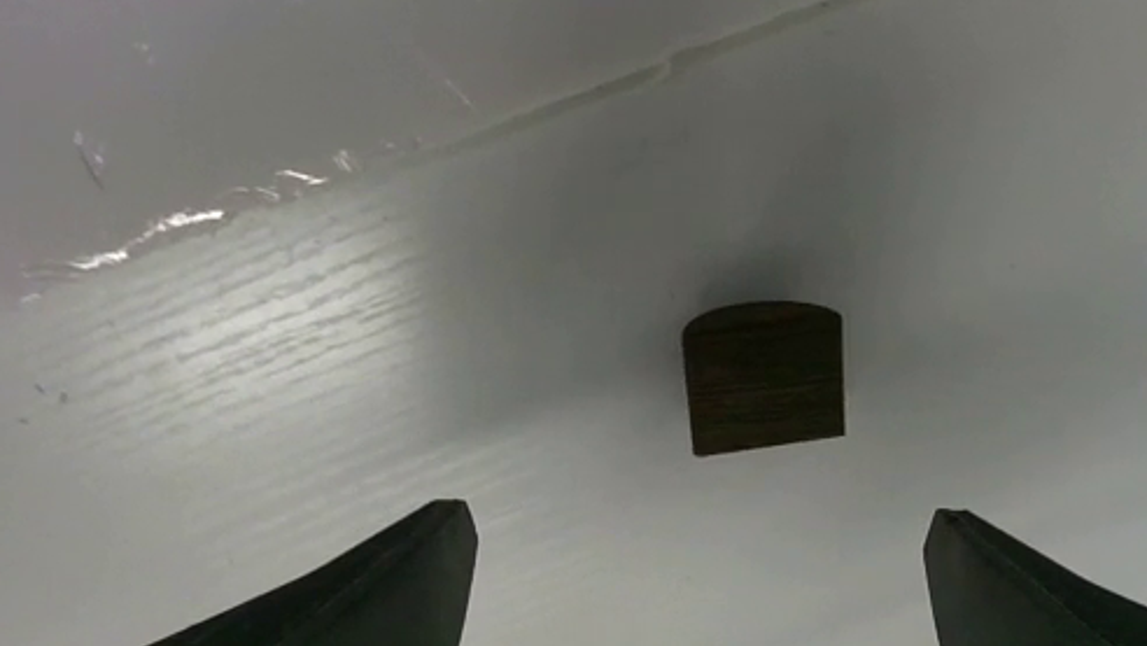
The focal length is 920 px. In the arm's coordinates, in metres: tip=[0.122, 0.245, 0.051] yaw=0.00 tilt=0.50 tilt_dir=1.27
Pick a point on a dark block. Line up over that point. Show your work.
Dark block: pixel (765, 364)
Where the gripper would land: (642, 393)
Error right in the picture ~ 0.026 m
Error up in the picture ~ 0.010 m
Picture right, in the arm's axes = (cos(yaw), sin(yaw)) = (cos(0.00), sin(0.00)) = (1.000, 0.000)
Picture up, in the arm's axes = (-sin(yaw), cos(yaw)) = (0.000, 1.000)
Move = error right * picture right + error up * picture up = 0.026 * (1.000, 0.000) + 0.010 * (0.000, 1.000) = (0.026, 0.010) m
Target = tip + move = (0.122, 0.245) + (0.026, 0.010) = (0.148, 0.255) m
Length of the move = sqrt(0.026**2 + 0.010**2) = 0.028 m
Already lined up (within 0.02 m)? 0.028 >= 0.02, so no
